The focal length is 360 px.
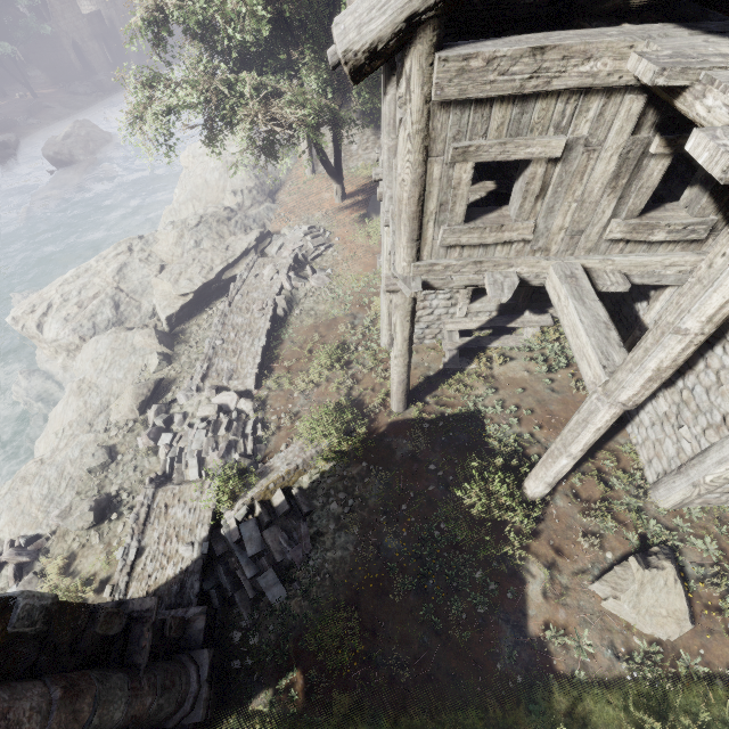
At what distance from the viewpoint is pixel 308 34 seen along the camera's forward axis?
38.0 feet

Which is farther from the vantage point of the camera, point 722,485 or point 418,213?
point 722,485

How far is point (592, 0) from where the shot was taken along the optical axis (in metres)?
4.38

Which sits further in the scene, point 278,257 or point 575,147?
point 278,257

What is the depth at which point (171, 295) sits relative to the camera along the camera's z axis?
14.6 meters

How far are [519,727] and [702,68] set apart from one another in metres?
7.96

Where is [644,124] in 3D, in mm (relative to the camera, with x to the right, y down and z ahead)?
(3285, -2816, 4281)

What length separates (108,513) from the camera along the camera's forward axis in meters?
9.49

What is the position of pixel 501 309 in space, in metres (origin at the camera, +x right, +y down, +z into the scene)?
(3.62, -1.46, 9.61)

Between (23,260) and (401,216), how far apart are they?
3043 centimetres

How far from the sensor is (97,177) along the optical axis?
31.0m

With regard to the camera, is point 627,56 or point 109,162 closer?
point 627,56

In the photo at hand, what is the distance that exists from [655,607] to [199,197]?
961 inches

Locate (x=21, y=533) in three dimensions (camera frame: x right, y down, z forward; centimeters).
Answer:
(-925, 455, 981)

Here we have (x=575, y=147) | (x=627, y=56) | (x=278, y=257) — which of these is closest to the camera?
(x=627, y=56)

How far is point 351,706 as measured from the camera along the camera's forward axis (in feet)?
19.0

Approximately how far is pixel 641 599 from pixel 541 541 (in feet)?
5.02

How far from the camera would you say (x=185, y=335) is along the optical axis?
13922 mm

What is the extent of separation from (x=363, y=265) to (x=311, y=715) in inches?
513

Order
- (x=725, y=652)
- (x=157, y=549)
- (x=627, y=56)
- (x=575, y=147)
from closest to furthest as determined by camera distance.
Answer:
(x=627, y=56), (x=575, y=147), (x=725, y=652), (x=157, y=549)

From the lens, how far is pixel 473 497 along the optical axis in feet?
23.2

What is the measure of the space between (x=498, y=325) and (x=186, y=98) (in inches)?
418

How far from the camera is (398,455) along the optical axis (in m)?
8.50
